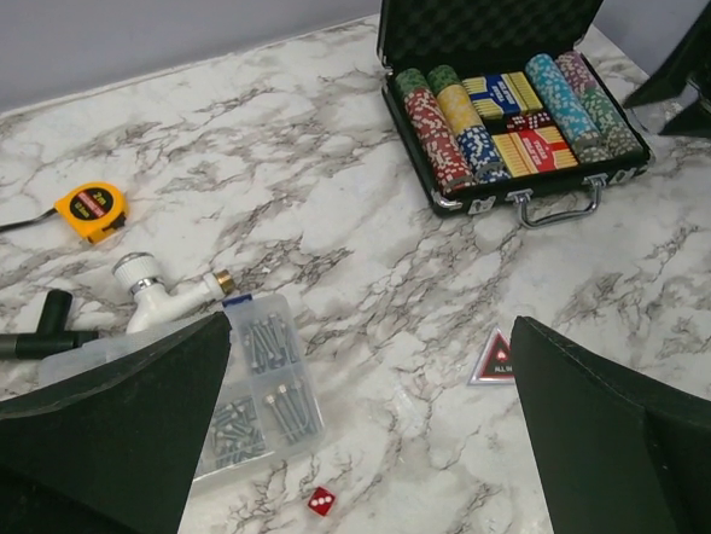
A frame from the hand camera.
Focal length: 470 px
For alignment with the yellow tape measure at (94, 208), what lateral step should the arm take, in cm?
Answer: 28.6 cm to the left
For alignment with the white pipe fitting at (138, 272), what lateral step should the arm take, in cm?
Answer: 22.1 cm to the left
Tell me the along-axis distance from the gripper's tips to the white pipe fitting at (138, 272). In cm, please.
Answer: 19.0 cm
